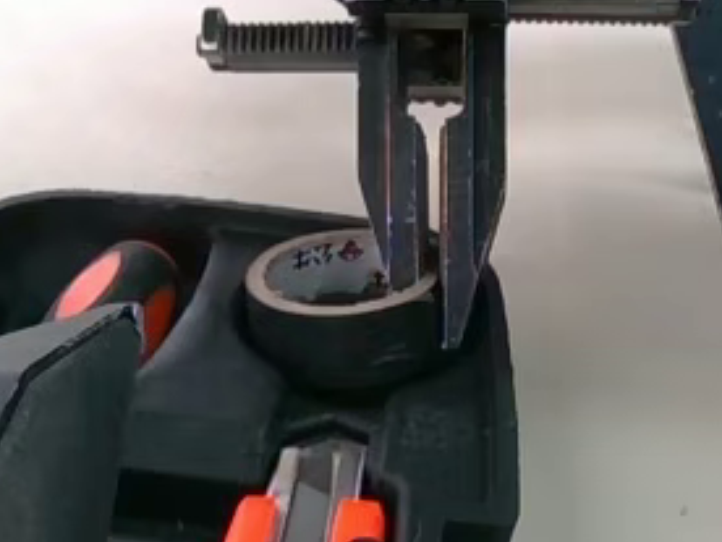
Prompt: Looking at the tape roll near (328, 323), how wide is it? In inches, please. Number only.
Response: 1.7

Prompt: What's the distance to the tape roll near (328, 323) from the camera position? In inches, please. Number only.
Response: 8.7

